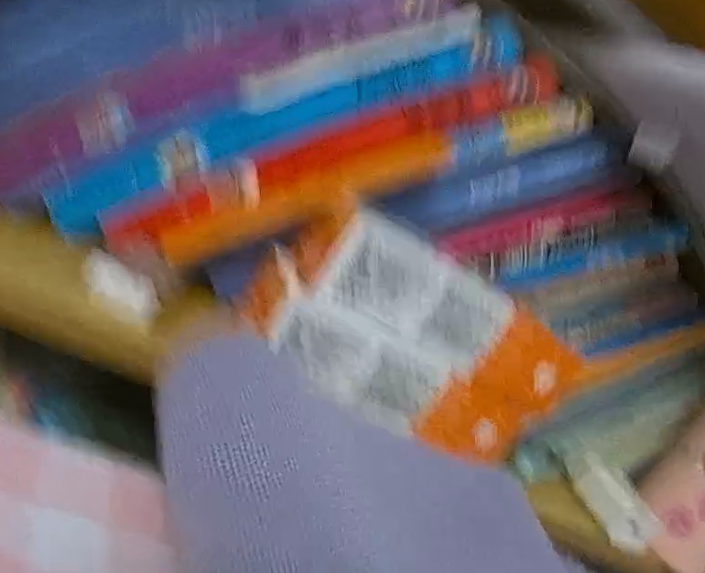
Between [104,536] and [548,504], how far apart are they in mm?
256

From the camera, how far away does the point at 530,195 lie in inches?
14.07

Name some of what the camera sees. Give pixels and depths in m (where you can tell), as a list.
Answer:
- lavender garment (325,545)
- orange boxes (482,382): 0.321 m

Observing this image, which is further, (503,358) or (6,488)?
(503,358)

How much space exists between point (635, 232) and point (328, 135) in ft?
0.625

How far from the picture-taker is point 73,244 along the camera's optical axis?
11.28 inches

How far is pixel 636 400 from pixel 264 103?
302 millimetres

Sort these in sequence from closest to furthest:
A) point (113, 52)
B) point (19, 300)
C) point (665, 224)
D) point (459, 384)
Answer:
point (19, 300)
point (113, 52)
point (459, 384)
point (665, 224)

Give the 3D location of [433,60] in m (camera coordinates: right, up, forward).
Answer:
(0.039, 0.110, 0.318)

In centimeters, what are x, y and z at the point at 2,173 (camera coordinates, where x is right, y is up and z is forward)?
(-15.3, 5.8, 27.6)

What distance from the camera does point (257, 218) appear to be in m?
0.306

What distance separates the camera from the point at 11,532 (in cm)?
17.6

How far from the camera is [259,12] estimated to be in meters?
0.290

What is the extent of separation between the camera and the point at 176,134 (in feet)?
0.969

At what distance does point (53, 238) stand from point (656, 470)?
1.305 ft

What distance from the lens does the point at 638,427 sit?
434mm

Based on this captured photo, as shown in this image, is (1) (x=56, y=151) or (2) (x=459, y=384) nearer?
(1) (x=56, y=151)

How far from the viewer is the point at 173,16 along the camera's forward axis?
0.280m
